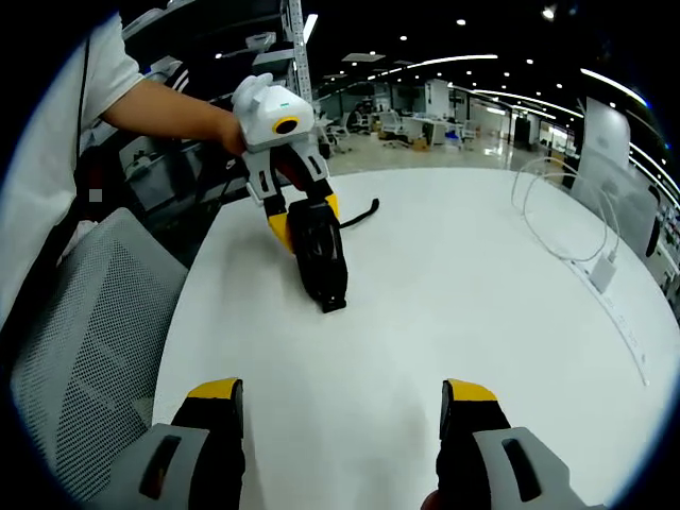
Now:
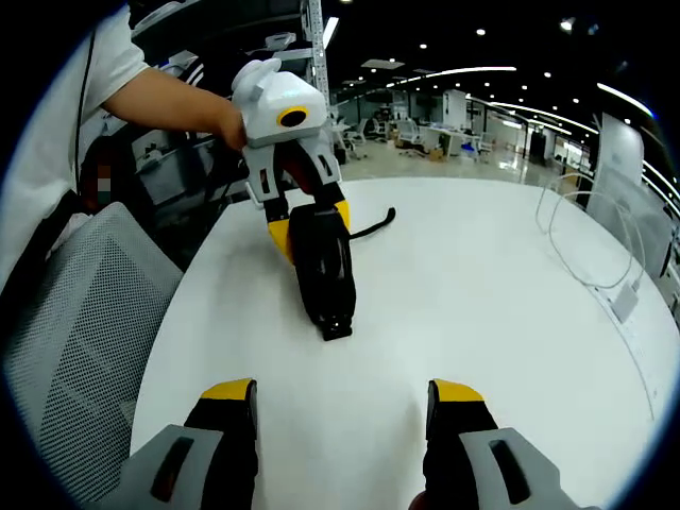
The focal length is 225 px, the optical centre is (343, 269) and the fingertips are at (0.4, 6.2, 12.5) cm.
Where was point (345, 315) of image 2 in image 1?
[339, 292]
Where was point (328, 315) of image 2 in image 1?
[325, 290]
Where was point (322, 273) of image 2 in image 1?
[319, 254]
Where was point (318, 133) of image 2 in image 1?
[307, 137]
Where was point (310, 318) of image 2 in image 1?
[309, 294]
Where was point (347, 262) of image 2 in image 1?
[339, 245]
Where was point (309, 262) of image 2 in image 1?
[308, 248]
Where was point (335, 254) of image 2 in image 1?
[328, 238]
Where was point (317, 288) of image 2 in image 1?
[314, 269]
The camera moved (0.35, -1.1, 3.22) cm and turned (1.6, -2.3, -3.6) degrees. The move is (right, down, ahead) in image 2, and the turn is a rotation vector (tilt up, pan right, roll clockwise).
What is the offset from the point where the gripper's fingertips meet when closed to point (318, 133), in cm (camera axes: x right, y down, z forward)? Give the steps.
Match in image 1: (307, 137)
Lens distortion: too large to triangulate
Depth ≈ 20.1 cm
Right of the camera ≈ -2.6 cm
Down from the camera ≈ -14.1 cm
From the fingertips = (right, down, depth) − fingertips = (-2.6, -14.1, 20.1) − (0.4, 6.2, 12.5) = (-3.0, -20.3, 7.6) cm
Would closing now pinch that exact spot? no
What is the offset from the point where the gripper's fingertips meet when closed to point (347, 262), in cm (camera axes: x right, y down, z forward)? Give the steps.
Match in image 1: (339, 245)
Lens distortion: small
With the camera's turn undone = (339, 245) rotated by (-1.6, 2.3, 3.6) degrees = (349, 251)
Parallax in y = 251 − 262 = -11 px
Pixels from centre = 251 − 269 = -18 px
Depth = (focal length × move down − pixels from centre × move ahead) / parallax = (225 × (-1.1) − (-18) × 3.22) / (-11) = (-247.5 − (-57.96)) / (-11) = -189.54 / (-11) = 17.2 cm
Right of the camera = (x − centre x) × depth / focal length = (347 − 343) × 17.2 / 225 = 0.3 cm
Down from the camera = (y − centre y) × depth / focal length = (262 − 269) × 17.2 / 225 = -0.5 cm
From the fingertips = (right, down, depth) − fingertips = (0.3, -0.5, 17.2) − (0.4, 6.2, 12.5) = (-0.1, -6.7, 4.7) cm
Would closing now pinch that exact spot? no
